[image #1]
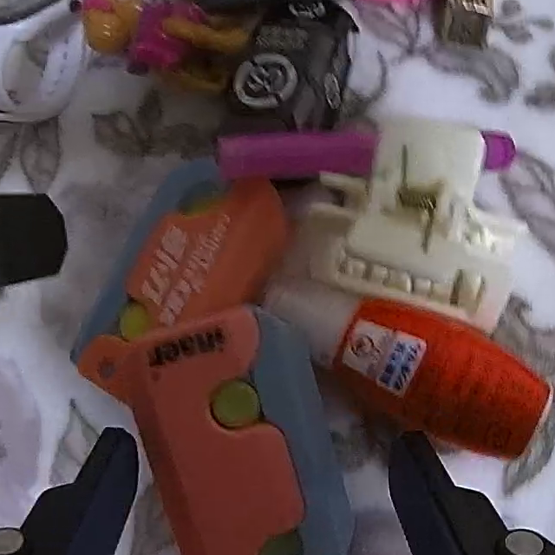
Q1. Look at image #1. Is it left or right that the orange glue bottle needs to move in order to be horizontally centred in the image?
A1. Left

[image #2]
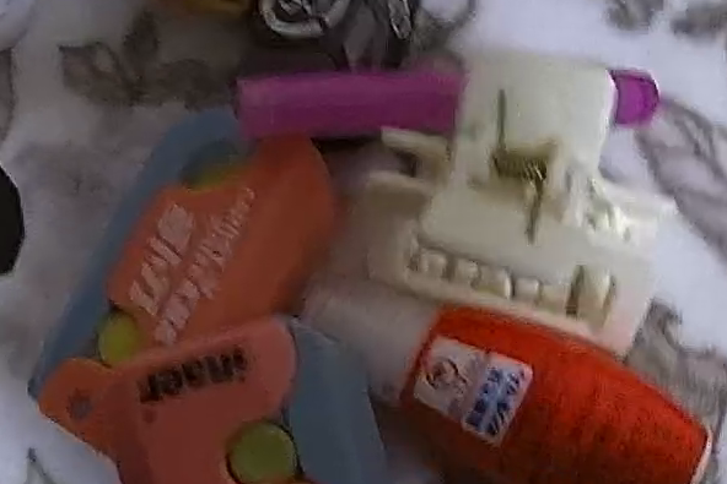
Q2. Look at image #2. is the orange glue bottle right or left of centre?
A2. Right

